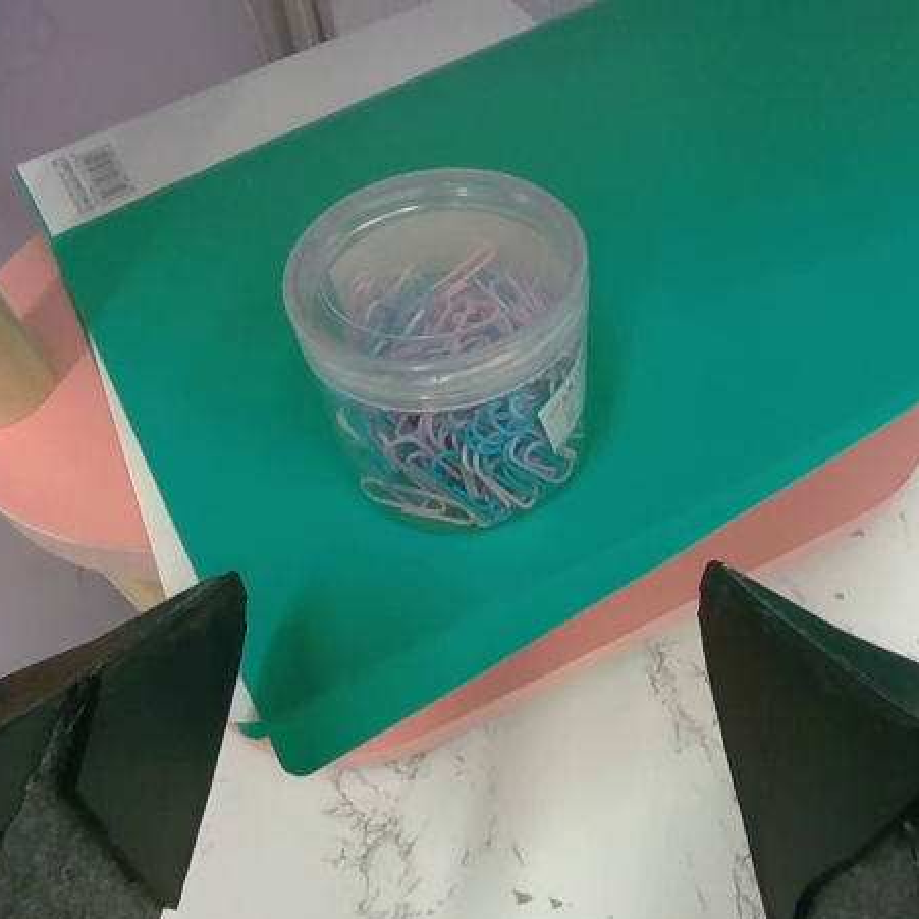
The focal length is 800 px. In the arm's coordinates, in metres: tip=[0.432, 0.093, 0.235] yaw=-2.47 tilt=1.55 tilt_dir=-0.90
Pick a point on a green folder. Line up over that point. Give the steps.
Green folder: pixel (836, 198)
Going straight down, the gripper lands at: (480, 642)
Error right in the image ≈ 0.103 m
Error up in the image ≈ 0.124 m
Image right, in the arm's axes = (cos(yaw), sin(yaw)) = (cos(-2.47), sin(-2.47)) = (-0.783, -0.622)
Image up, in the arm's axes = (-sin(yaw), cos(yaw)) = (0.622, -0.783)
Move = error right · image right + error up · image up = 0.103 · (-0.783, -0.622) + 0.124 · (0.622, -0.783) = (-0.004, -0.161) m
Goal = tip + move = (0.432, 0.093) + (-0.004, -0.161) = (0.428, -0.068) m
Length of the move = √((-0.004)² + (-0.161)²) = 0.161 m
Already lined up (within 0.02 m)? 0.161 ≥ 0.02, so no
